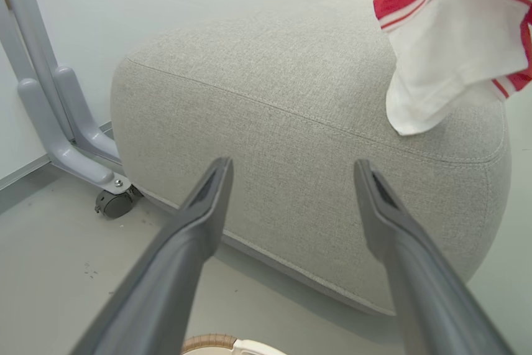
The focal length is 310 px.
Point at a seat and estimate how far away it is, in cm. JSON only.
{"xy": [283, 143], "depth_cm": 33.3}
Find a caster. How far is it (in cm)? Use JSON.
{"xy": [112, 201], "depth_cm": 57.5}
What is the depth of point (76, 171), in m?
0.590
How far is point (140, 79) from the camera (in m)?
0.410
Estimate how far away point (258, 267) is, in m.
0.536
